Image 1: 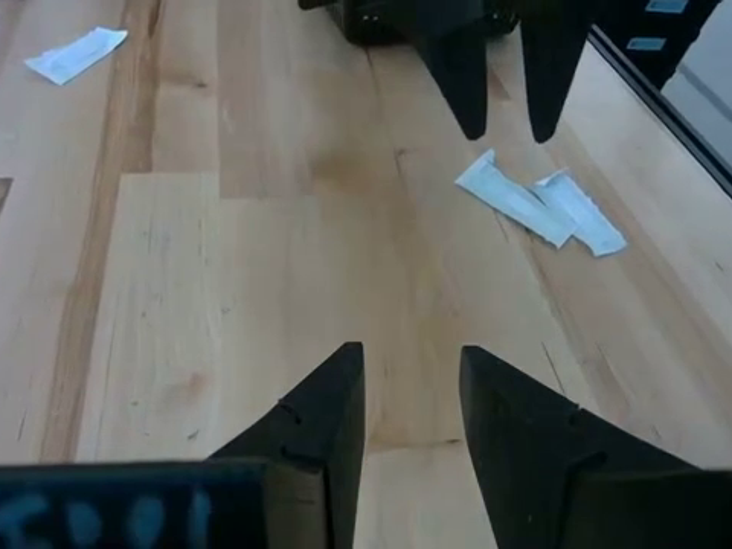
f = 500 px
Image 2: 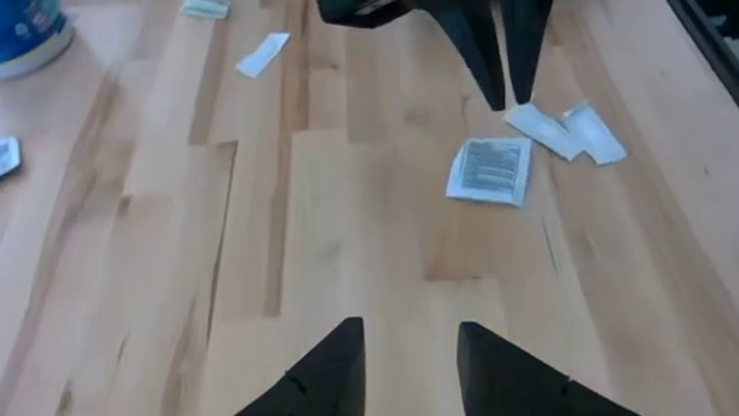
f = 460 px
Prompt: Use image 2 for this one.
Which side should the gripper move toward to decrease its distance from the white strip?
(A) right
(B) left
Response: B

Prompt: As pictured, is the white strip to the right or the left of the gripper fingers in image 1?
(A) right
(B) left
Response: B

